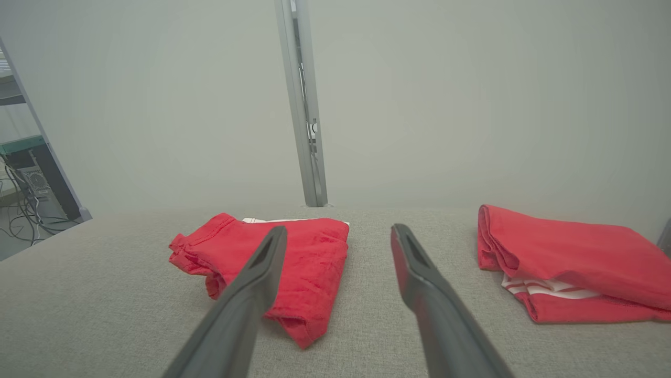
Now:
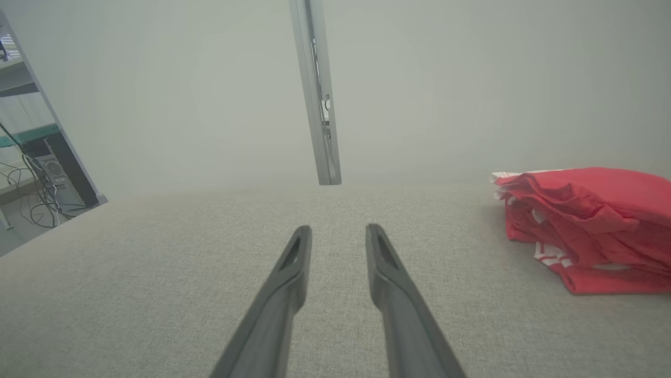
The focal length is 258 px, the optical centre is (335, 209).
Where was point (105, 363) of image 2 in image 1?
out of view
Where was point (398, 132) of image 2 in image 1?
[382, 154]
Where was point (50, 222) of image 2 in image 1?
[29, 235]
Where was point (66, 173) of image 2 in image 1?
[50, 185]
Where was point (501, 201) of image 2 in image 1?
[476, 228]
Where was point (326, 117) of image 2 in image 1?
[312, 135]
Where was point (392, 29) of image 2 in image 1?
[376, 58]
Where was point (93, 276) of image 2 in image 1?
[69, 299]
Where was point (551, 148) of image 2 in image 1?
[527, 172]
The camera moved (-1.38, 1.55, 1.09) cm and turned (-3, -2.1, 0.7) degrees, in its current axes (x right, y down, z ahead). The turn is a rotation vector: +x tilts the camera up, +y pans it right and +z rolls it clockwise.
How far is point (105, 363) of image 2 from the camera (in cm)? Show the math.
In image 1: out of view, so can't triangulate
Estimated depth ≈ 21.9 cm
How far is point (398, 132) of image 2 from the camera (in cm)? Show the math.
In image 1: (382, 154)
Lens distortion: small
Without the rotation = (382, 154) rotated by (3, 2.1, -0.7) degrees = (392, 139)
Shift in y = 139 − 132 = 7 px, too small to triangulate
Estimated depth ≈ 69.8 cm
